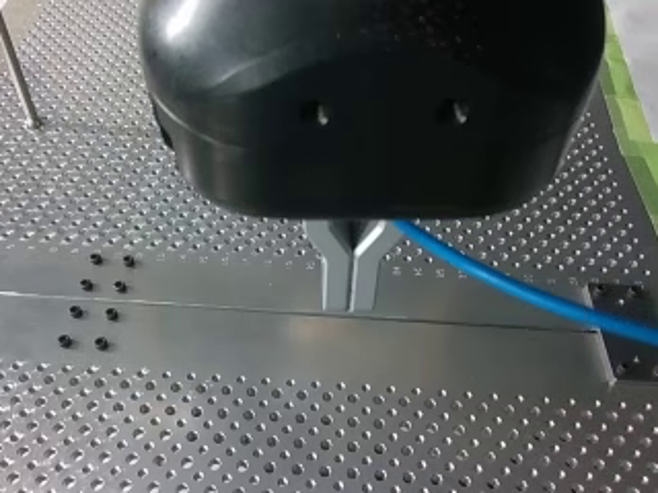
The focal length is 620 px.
Estimate how far from the lens the spot at pixel [153, 319] is.
Options: 5.2 inches | 2.6 inches | 10.4 inches | 20.8 inches
Answer: 20.8 inches
Which lies at the greater depth: the spot at pixel [27, 387] or the spot at pixel [62, 161]?
Options: the spot at pixel [27, 387] | the spot at pixel [62, 161]
Answer: the spot at pixel [62, 161]
Say the depth of the spot at pixel [552, 239].
Options: 24.2 inches | 43.1 inches | 76.8 inches | 136.8 inches
Answer: 24.2 inches
